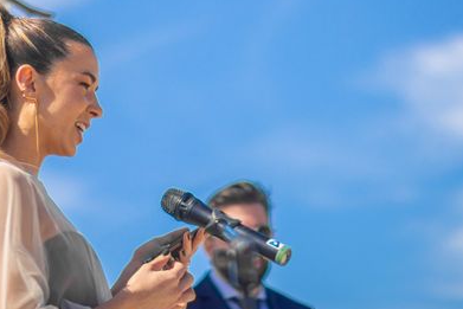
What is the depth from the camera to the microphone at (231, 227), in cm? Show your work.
Opposite edges: (162, 195), (289, 260)
Actual size parallel to the image plane ≈ 36.0 cm
Size in pixels = √((289 - 162)² + (260 - 195)²) = 143 px
Focal length ≈ 1080 px
Distance = focal length · actual size / size in pixels = 1080 · 36.0 / 143 = 271.9 cm
